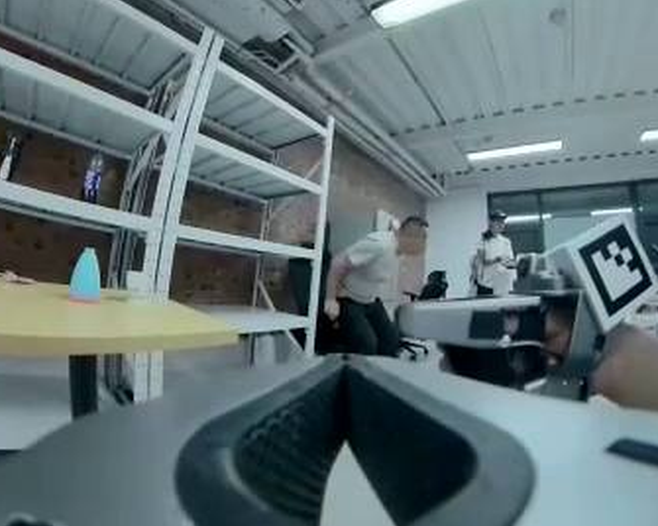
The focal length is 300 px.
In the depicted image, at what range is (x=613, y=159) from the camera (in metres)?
3.373

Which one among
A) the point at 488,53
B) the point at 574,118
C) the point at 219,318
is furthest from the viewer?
the point at 574,118

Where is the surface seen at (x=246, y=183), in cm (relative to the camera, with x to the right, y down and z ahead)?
(-54.5, -50.8, 185.9)

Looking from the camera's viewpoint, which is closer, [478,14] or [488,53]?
[478,14]

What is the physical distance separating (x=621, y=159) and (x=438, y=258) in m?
3.565

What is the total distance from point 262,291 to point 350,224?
105.5cm

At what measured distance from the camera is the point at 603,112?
2.155 meters

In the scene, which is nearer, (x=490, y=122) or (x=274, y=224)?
(x=274, y=224)

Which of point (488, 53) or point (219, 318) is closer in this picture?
point (219, 318)

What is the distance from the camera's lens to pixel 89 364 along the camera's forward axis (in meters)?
0.676

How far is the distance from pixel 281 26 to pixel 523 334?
7.412ft

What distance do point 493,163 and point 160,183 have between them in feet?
16.202

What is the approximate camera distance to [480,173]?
472.3cm

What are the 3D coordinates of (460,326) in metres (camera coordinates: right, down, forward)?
(0.088, 0.045, 0.190)

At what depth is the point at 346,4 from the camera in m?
1.712

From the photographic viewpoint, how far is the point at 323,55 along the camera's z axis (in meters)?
2.053

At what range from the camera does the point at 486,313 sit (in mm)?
187

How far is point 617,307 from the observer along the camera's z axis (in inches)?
5.89

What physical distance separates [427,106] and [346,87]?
3.219ft

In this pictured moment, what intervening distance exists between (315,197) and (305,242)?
0.462 meters

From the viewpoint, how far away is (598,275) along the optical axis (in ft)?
0.511

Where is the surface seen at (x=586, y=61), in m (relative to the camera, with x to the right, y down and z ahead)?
(2.366, -1.760, 1.748)

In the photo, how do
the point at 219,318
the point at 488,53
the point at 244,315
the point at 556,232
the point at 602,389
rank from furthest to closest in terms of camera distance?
the point at 556,232, the point at 488,53, the point at 244,315, the point at 219,318, the point at 602,389
